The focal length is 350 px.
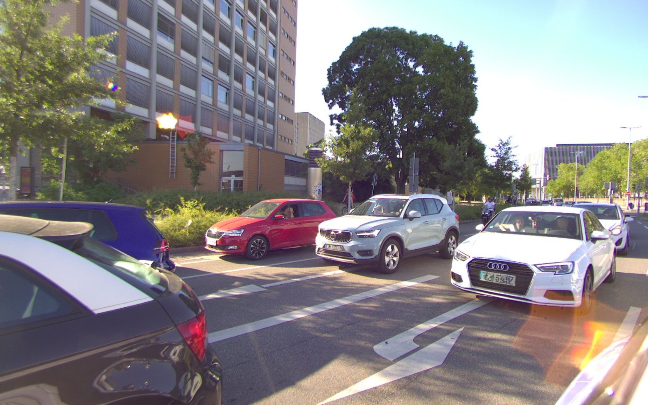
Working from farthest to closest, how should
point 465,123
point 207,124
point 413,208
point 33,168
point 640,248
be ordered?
point 207,124
point 465,123
point 33,168
point 640,248
point 413,208

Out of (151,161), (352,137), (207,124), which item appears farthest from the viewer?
(207,124)

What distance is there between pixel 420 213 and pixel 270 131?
52.2m

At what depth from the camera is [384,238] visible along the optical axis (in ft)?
22.7

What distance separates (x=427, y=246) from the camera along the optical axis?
26.6 feet

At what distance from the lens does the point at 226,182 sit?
28.8m

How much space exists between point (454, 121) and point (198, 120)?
27.6 metres

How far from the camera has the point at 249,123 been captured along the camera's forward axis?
50.5m

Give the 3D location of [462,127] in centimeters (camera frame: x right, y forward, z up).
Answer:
(1320, 3334, 691)

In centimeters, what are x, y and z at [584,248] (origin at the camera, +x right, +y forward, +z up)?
(354, 483, -60)

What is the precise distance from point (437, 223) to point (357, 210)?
76.5 inches

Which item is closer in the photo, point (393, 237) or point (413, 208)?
point (393, 237)

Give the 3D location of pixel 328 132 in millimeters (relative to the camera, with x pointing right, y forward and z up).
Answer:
(181, 15341, 2988)

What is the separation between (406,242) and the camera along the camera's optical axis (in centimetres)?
750

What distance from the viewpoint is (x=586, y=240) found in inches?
201

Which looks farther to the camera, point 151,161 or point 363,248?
point 151,161

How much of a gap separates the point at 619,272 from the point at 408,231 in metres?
4.26

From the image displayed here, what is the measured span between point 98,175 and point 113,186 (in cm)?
264

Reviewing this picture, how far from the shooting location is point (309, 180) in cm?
2253

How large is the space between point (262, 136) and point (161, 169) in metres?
27.4

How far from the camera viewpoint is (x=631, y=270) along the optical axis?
745cm

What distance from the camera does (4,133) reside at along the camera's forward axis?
718cm
